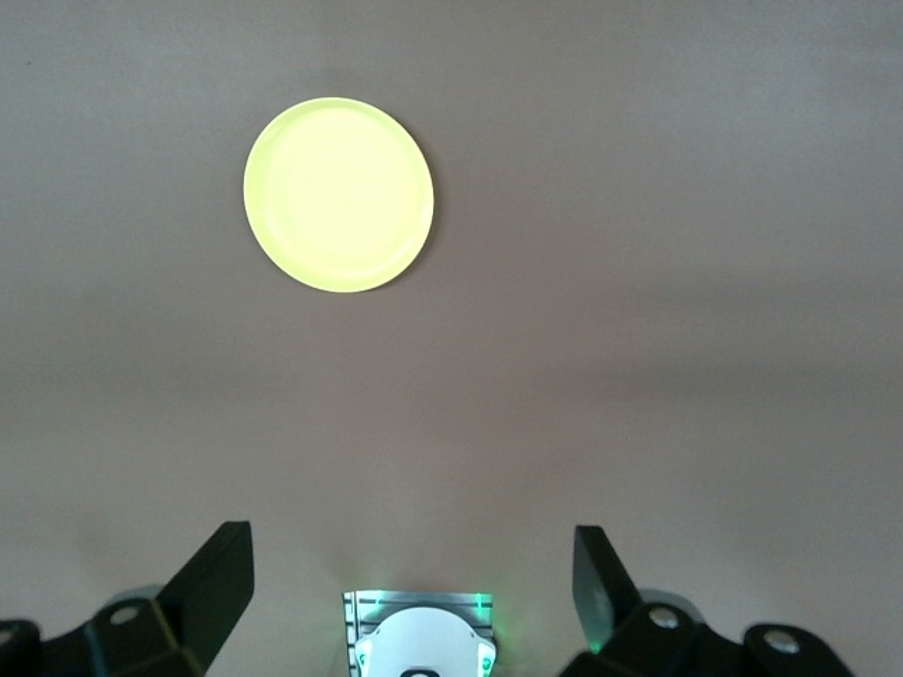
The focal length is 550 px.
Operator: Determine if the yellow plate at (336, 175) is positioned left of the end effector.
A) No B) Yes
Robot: B)
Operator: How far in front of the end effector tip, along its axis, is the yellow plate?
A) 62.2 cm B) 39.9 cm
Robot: B)
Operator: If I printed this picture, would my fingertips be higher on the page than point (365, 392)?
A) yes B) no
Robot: B)
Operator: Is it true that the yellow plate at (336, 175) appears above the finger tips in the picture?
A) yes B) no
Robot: A)
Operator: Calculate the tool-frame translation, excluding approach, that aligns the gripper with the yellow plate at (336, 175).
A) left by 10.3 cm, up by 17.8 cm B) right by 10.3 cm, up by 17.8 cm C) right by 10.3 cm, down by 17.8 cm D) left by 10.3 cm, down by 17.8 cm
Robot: A)
